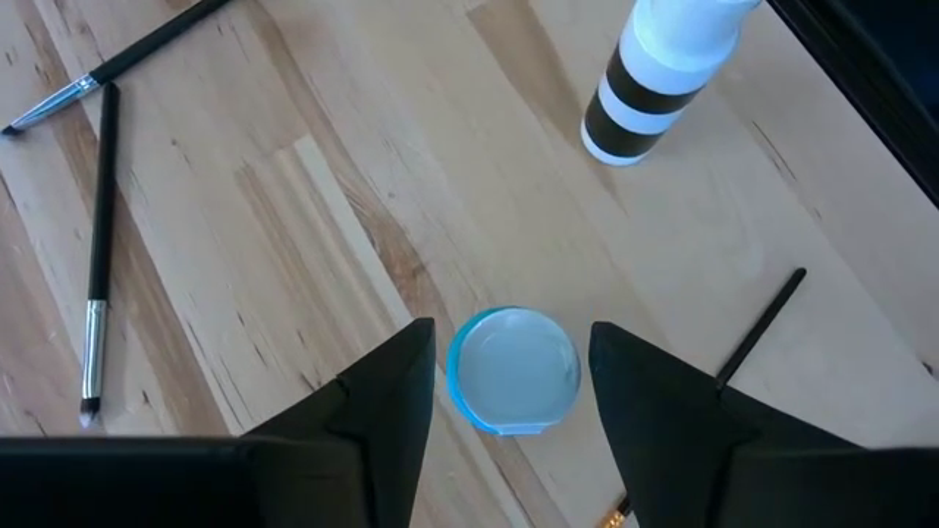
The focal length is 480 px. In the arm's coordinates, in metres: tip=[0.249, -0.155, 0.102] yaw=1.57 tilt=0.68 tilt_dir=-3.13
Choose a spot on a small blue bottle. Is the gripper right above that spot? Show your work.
Small blue bottle: pixel (512, 368)
Spot straight below the gripper: (516, 350)
Error right in the image ≈ -0.001 m
Error up in the image ≈ -0.005 m
Image right, in the arm's axes = (cos(yaw), sin(yaw)) = (cos(1.57), sin(1.57)) = (0.001, 1.000)
Image up, in the arm's axes = (-sin(yaw), cos(yaw)) = (-1.000, 0.001)
Move = error right × image right + error up × image up = -0.001 × (0.001, 1.000) + (-0.005) × (-1.000, 0.001) = (0.005, -0.001) m
Goal = tip + move = (0.249, -0.155) + (0.005, -0.001) = (0.254, -0.156) m
Distance to move = √(0.005² + (-0.001)²) = 0.005 m
Lined up (within 0.02 m)? 0.005 < 0.02, so yes
